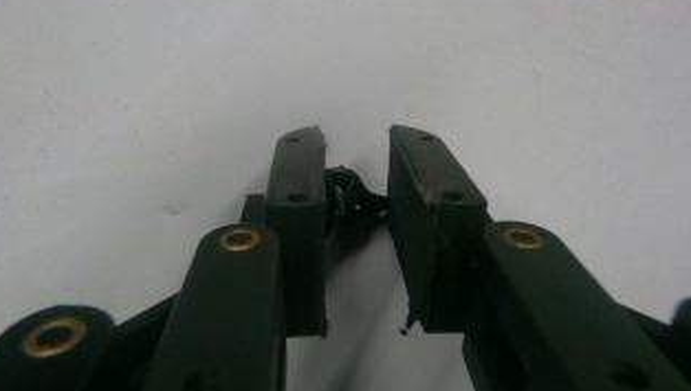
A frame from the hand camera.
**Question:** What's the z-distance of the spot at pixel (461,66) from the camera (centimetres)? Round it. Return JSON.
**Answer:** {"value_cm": 13}

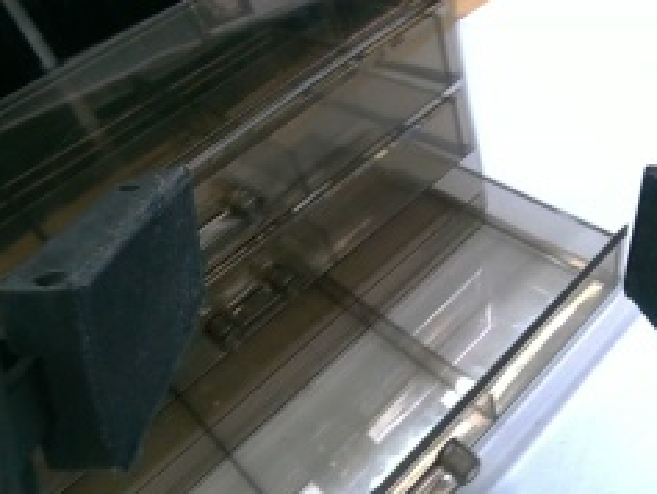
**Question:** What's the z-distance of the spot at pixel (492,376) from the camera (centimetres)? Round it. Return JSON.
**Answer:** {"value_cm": 18}

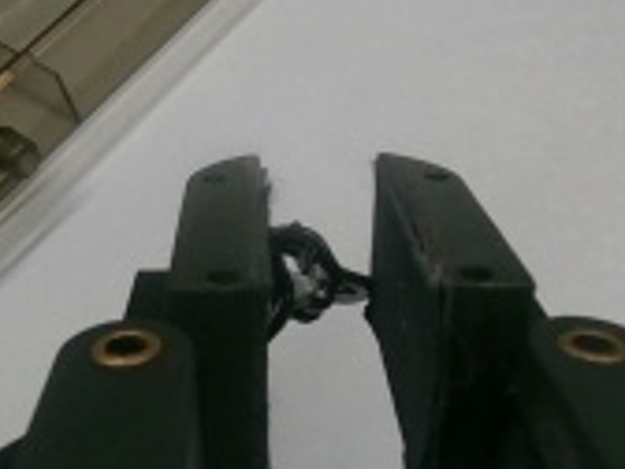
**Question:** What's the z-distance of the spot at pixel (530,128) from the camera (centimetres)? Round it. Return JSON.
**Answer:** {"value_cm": 20}

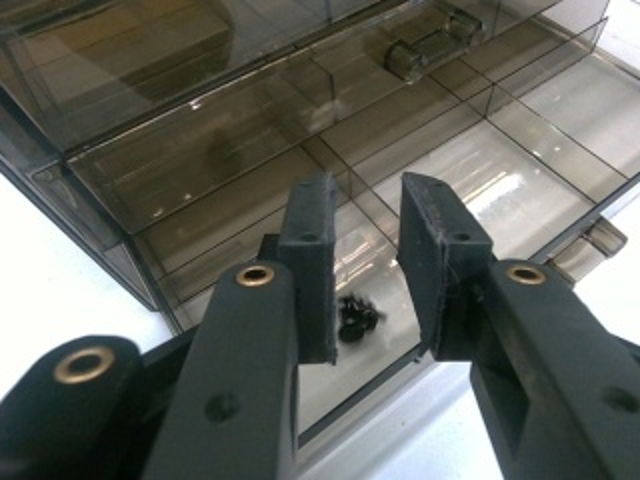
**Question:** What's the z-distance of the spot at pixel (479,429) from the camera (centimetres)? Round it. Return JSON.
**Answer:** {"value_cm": 12}

